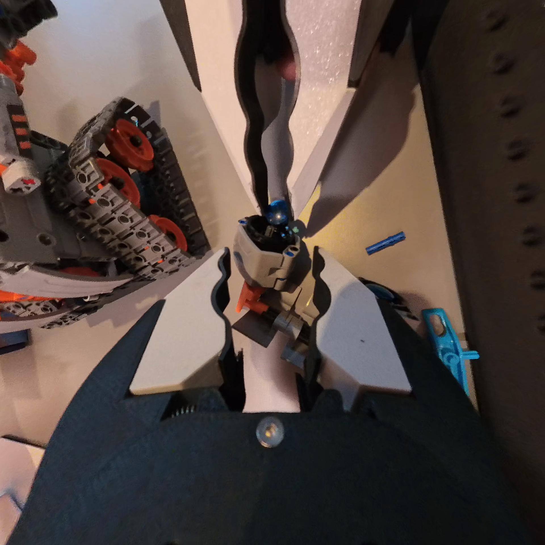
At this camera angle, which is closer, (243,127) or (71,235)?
(243,127)

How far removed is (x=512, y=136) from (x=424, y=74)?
6.2 centimetres

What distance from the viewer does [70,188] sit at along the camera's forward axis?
0.120 metres

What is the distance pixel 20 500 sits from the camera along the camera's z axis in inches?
10.19

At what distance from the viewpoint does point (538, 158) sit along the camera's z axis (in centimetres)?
11.2

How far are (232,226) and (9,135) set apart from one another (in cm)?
11.8

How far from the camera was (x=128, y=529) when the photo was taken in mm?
37

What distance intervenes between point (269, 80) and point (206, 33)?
0.043 metres

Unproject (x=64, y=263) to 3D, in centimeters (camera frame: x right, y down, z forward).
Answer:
(-12.5, -0.5, 13.7)

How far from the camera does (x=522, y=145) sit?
0.113 m

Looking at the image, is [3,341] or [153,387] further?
[3,341]

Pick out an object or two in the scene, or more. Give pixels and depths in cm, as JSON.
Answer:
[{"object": "small grey brick assembly", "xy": [265, 259], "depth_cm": 12.6}, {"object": "tracked vehicle model", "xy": [118, 191], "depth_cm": 12.2}]

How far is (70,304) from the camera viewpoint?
6.66 inches

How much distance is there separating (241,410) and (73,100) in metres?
0.327

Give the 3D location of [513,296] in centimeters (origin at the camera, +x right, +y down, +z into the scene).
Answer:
(12.3, 1.2, 11.7)

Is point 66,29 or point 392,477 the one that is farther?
point 66,29

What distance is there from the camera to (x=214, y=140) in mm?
182

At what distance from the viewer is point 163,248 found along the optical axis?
0.147m
